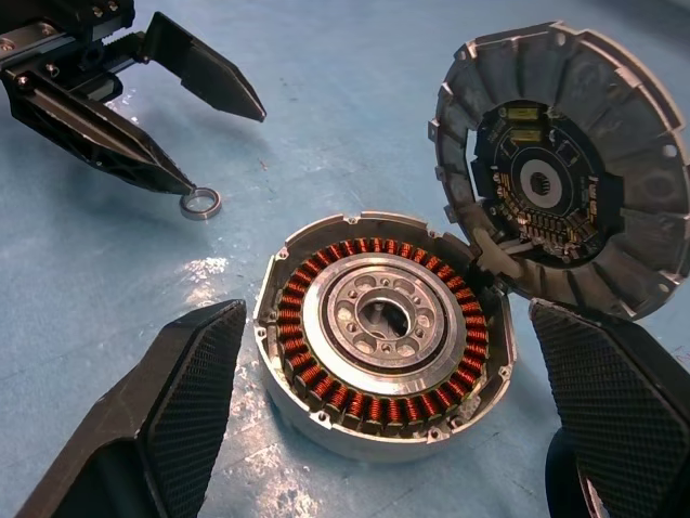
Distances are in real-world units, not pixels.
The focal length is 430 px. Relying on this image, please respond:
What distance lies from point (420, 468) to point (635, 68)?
0.440 ft

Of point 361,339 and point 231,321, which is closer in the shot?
point 231,321

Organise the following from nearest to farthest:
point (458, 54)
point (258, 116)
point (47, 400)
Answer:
point (458, 54) → point (47, 400) → point (258, 116)

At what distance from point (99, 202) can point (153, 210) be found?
0.089 feet

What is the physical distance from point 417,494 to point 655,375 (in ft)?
0.341

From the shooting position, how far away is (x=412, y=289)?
16.4cm

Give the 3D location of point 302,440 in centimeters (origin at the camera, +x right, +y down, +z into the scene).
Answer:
(-1.5, 6.5, 15.3)

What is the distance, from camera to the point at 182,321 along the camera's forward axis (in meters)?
0.084

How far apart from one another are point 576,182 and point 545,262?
0.030 metres

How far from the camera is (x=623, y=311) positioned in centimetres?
11.1

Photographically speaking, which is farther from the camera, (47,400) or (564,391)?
(47,400)

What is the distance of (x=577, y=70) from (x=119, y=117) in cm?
17.0

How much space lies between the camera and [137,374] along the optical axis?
0.224ft

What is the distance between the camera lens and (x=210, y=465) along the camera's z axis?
80 mm

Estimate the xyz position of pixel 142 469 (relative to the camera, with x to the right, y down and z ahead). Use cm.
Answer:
(-2.8, 3.0, 5.9)

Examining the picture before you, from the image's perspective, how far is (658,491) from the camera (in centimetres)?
6.4

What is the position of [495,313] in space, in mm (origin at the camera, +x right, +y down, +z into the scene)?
(55, 20, 156)

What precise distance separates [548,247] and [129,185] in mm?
197

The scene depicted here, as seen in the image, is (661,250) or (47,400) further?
(47,400)

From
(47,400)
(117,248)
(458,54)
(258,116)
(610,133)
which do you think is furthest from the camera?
(258,116)

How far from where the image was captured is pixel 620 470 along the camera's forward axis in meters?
0.072

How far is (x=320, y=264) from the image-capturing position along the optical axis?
16.9cm

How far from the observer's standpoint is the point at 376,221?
0.178 m
